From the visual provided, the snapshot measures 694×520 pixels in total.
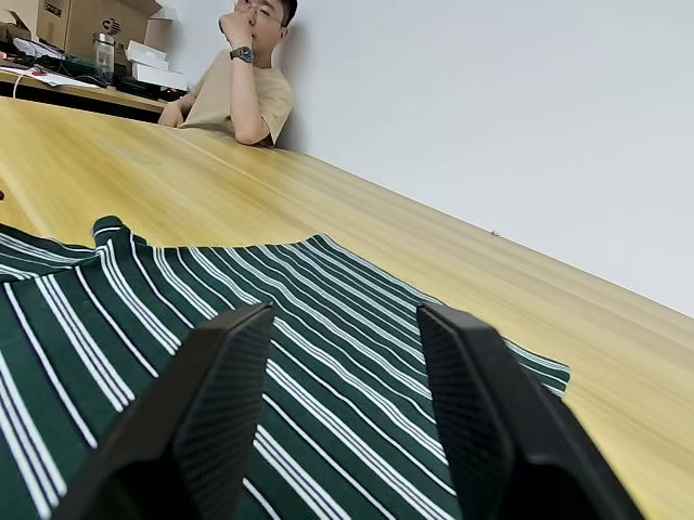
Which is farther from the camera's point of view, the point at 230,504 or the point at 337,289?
the point at 337,289

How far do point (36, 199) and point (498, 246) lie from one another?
2.127 feet

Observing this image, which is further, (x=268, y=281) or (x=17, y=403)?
(x=268, y=281)

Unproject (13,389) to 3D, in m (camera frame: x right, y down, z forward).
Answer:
(-0.143, 0.047, 0.139)

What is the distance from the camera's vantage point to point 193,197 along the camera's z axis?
408 millimetres

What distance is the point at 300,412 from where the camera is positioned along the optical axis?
0.575 ft

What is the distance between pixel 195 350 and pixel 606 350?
0.422m

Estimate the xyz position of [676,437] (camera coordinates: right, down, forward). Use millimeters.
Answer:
(252, 121, 246)

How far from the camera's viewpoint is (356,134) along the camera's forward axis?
0.877 metres

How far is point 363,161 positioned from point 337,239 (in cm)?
53.2

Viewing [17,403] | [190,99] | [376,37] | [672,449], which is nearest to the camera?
[17,403]

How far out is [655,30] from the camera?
0.503m

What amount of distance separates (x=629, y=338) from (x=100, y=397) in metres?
0.515

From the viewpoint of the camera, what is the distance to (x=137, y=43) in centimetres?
131.1

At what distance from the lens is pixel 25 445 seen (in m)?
0.123

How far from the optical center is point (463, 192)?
2.444 feet

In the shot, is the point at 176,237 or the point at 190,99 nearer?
the point at 176,237

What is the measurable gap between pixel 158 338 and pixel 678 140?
75.6cm

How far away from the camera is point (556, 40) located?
0.589m

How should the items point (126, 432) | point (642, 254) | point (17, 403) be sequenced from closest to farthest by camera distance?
point (126, 432)
point (17, 403)
point (642, 254)

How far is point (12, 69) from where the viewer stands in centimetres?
89.9

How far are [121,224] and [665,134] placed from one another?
75.9 centimetres

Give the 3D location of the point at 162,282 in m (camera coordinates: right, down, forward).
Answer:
(-0.131, 0.002, 0.234)
